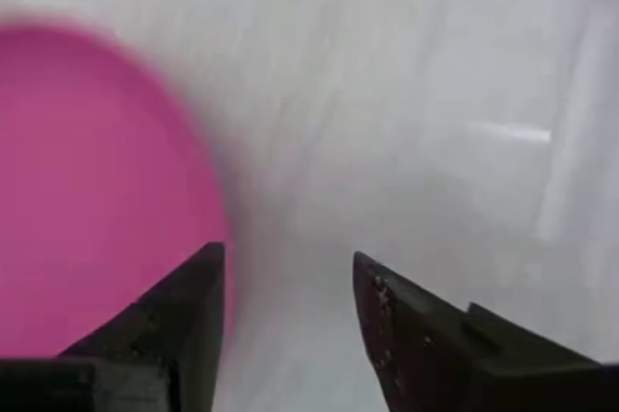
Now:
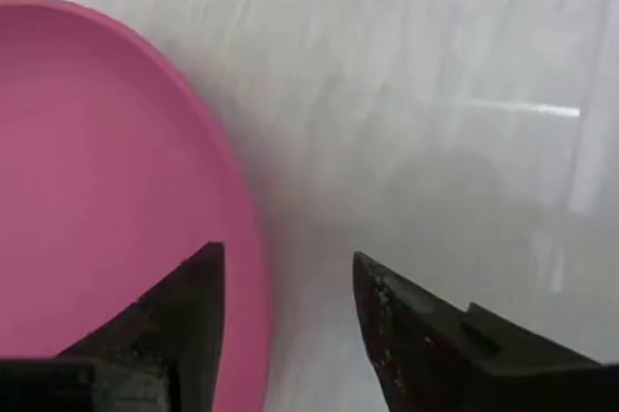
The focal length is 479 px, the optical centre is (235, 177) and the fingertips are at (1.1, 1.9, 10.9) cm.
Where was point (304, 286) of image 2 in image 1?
[277, 284]
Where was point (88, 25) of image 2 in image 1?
[90, 48]
